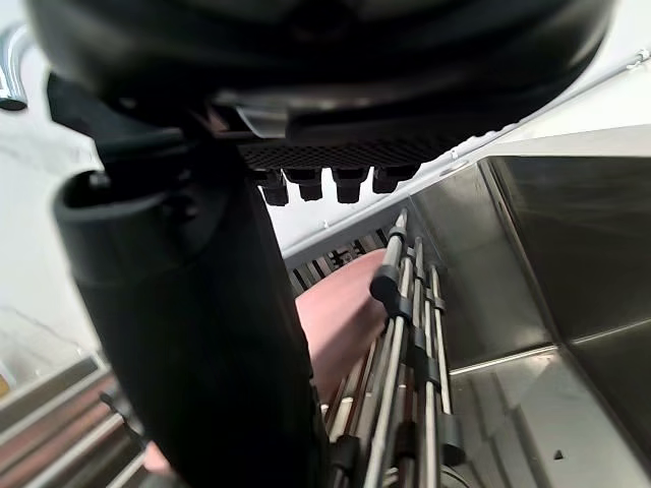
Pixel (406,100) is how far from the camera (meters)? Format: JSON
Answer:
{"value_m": 0.058}
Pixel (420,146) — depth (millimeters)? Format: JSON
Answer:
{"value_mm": 73}
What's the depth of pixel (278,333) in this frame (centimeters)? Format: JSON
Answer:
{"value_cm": 6.5}
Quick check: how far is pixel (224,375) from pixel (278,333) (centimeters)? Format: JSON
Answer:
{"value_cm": 1.4}
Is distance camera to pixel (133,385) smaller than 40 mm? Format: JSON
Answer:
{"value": false}
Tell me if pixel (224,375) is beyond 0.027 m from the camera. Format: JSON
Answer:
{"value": true}
